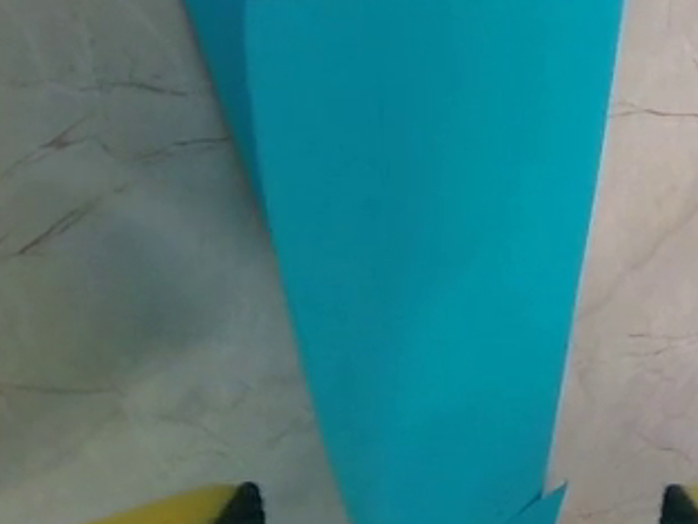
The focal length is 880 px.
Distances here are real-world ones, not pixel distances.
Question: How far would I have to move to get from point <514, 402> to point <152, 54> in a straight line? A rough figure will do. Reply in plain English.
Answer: About 0.09 m apart.

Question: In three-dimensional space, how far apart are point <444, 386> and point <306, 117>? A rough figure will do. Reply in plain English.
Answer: About 0.06 m.

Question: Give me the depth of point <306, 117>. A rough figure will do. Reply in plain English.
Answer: I'd say 0.11 m.

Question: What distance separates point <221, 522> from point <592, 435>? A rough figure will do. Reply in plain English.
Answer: I'd say 0.12 m.

